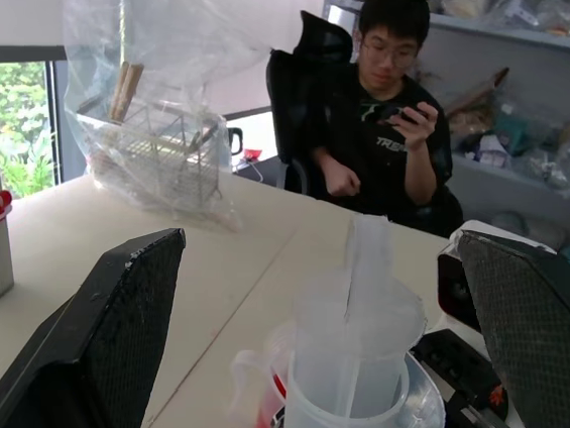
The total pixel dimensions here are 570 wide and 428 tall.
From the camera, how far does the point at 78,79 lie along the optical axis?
520mm

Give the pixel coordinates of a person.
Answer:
(392, 102)

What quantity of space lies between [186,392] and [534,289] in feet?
1.083

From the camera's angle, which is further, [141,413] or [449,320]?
[449,320]

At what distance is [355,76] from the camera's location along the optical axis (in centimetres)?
101.1

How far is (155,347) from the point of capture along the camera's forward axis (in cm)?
8.1

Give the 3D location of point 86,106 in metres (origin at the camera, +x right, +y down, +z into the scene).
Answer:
(-0.267, -0.145, 0.532)

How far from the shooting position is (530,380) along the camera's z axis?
0.074 metres

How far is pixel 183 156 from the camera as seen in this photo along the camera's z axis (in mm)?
537

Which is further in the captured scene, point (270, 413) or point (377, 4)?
point (377, 4)

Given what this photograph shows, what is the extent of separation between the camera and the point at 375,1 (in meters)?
0.888

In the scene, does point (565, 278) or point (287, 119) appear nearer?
point (565, 278)

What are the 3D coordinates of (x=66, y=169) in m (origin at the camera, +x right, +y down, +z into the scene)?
(-0.592, -0.122, 1.070)

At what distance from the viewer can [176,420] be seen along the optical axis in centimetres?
31.6

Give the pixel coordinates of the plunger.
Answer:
[367, 262]

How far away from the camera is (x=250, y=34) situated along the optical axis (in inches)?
20.08

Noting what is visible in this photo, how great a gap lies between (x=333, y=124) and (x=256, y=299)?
0.658 meters

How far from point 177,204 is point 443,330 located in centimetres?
43.6

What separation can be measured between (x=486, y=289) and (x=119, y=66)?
1.718 feet
